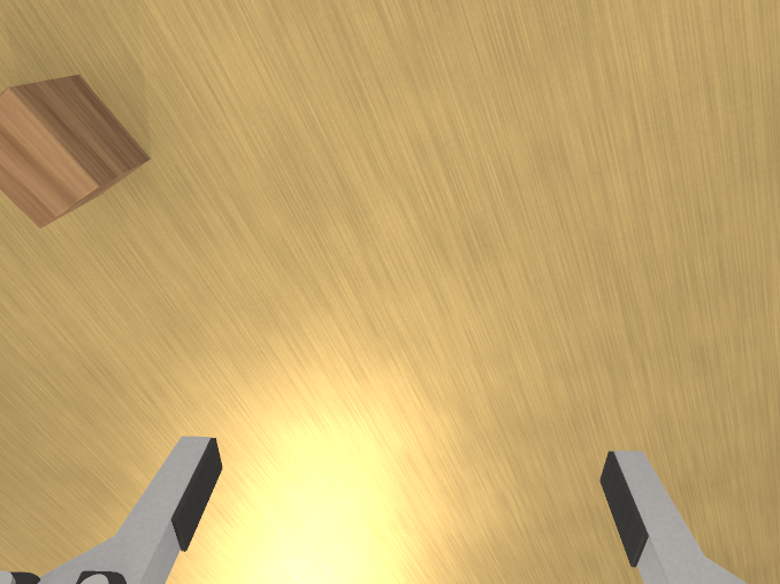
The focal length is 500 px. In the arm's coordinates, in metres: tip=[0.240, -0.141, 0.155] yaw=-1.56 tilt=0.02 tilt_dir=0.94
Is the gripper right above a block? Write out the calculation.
Block: at (61, 147)
Where the gripper would land: (419, 297)
Error right in the image ≈ -0.089 m
Error up in the image ≈ 0.056 m
Image right, in the arm's axes = (cos(yaw), sin(yaw)) = (cos(-1.56), sin(-1.56)) = (0.011, -1.000)
Image up, in the arm's axes = (-sin(yaw), cos(yaw)) = (1.000, 0.011)
Move = error right × image right + error up × image up = -0.089 × (0.011, -1.000) + 0.056 × (1.000, 0.011) = (0.055, 0.090) m
New position = tip + move = (0.240, -0.141) + (0.055, 0.090) = (0.295, -0.051) m
Length of the move = √(0.055² + 0.090²) = 0.105 m
Lined up (within 0.02 m)? 0.105 ≥ 0.02, so no
